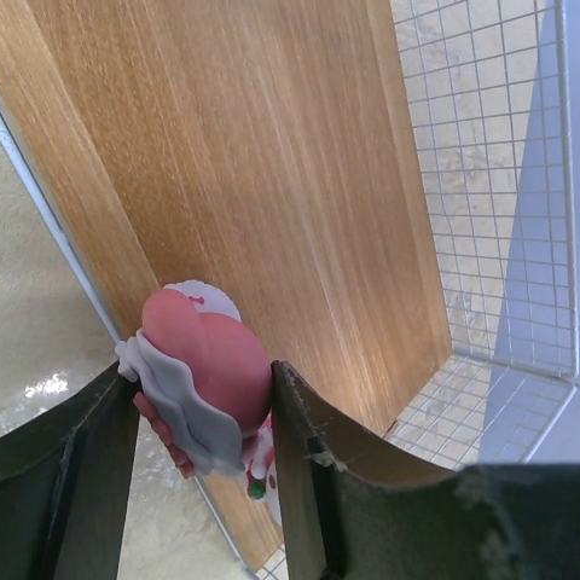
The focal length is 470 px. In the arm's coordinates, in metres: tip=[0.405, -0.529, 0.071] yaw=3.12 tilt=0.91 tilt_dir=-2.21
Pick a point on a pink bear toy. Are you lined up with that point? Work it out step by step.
Pink bear toy: at (201, 365)
Where the gripper would land, going straight down: (205, 371)
Gap right in the picture ≈ -0.012 m
Gap up in the picture ≈ 0.008 m
Picture right, in the arm's axes = (cos(yaw), sin(yaw)) = (cos(3.12), sin(3.12)) = (-1.000, 0.022)
Picture up, in the arm's axes = (-sin(yaw), cos(yaw)) = (-0.022, -1.000)
Move = gap right × picture right + gap up × picture up = -0.012 × (-1.000, 0.022) + 0.008 × (-0.022, -1.000) = (0.012, -0.008) m
New position = tip + move = (0.405, -0.529) + (0.012, -0.008) = (0.417, -0.537) m
Length of the move = √(0.012² + (-0.008)²) = 0.014 m
Lined up (within 0.02 m)? 0.014 < 0.02, so yes
